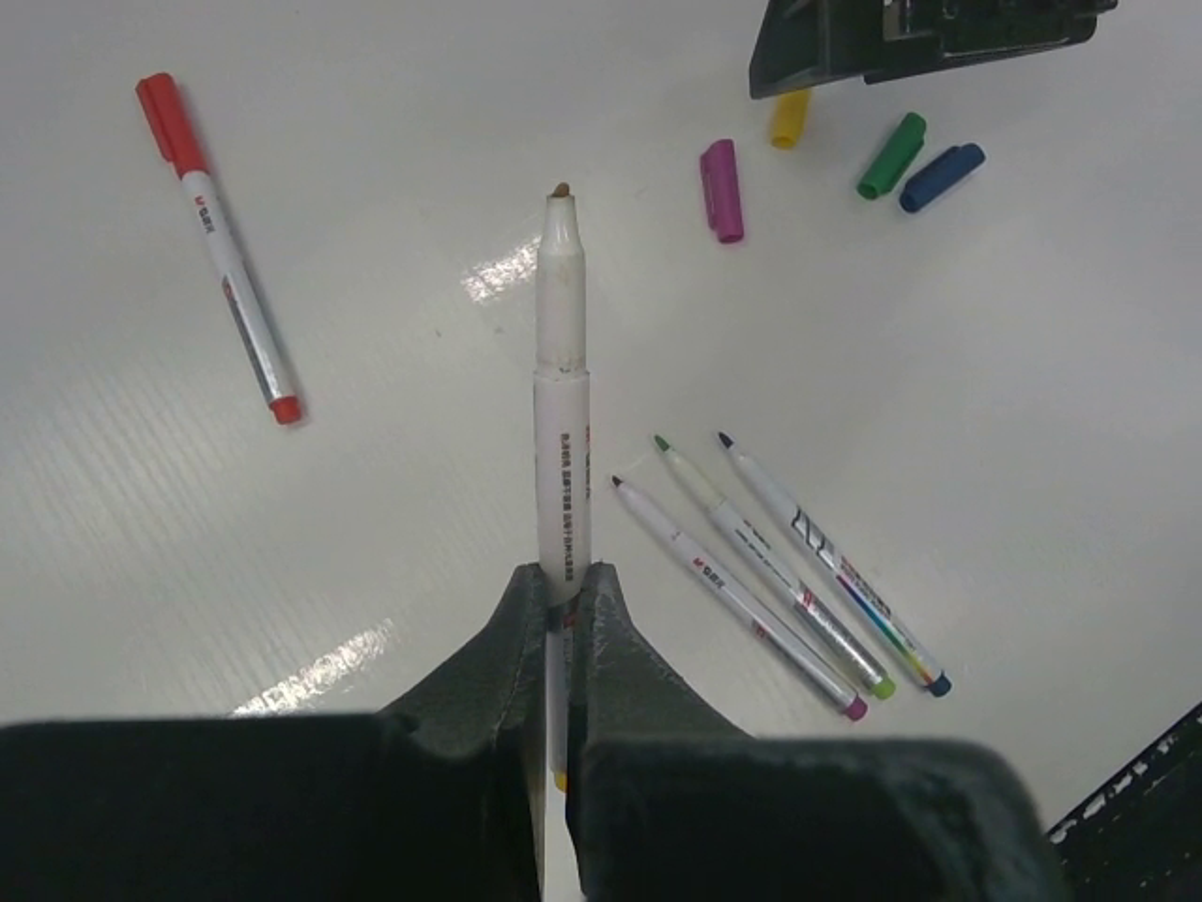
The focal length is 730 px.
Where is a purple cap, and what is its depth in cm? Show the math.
Location: (720, 177)
Endpoints: (715, 144), (727, 243)
Size in pixels = √((727 - 715)² + (243 - 144)²) = 100 px
Actual size ≈ 4.2 cm
Distance from the camera = focal length · actual size / size in pixels = 730 · 4.2 / 100 = 30.7 cm
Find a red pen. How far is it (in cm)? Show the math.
Location: (160, 98)
Endpoints: (152, 78), (290, 423)
Size in pixels = √((290 - 152)² + (423 - 78)²) = 372 px
Actual size ≈ 14.1 cm
Distance from the camera = focal length · actual size / size in pixels = 730 · 14.1 / 372 = 27.7 cm
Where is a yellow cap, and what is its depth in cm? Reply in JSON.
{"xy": [791, 111], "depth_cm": 31.2}
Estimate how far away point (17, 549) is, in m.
0.252
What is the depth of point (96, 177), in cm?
27.2
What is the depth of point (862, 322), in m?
0.309
